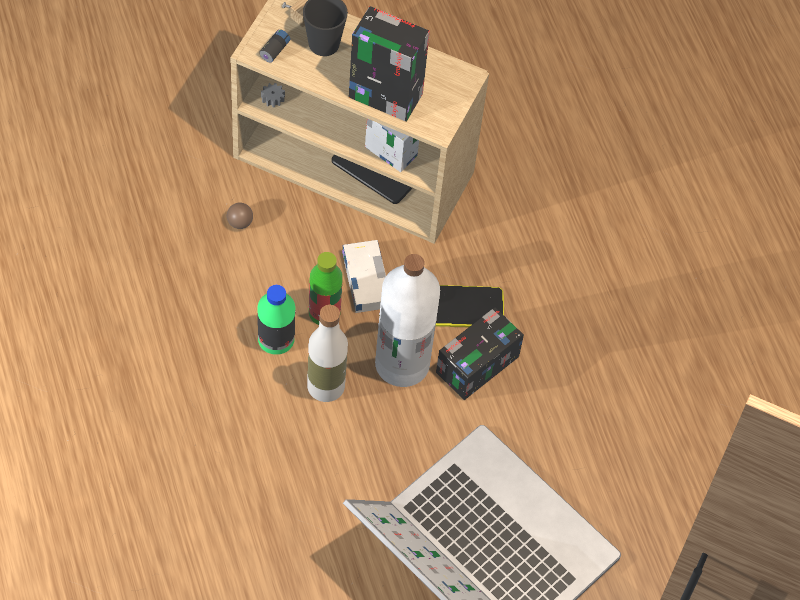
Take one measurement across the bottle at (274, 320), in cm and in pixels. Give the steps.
True size ~ 5.6 cm
Opposite edges: (258, 320), (294, 320)
Apparent size = 294 - 258 = 36 px
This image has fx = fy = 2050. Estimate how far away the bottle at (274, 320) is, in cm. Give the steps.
Depth = focal length * true size / apparent size = 2050 * 5.6 / 36 = 318.9 cm
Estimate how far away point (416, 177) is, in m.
3.298
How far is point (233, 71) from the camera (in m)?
3.259
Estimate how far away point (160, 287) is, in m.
3.337
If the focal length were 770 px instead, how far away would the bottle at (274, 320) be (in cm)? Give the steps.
Depth = focal length * true size / apparent size = 770 * 5.6 / 36 = 119.8 cm
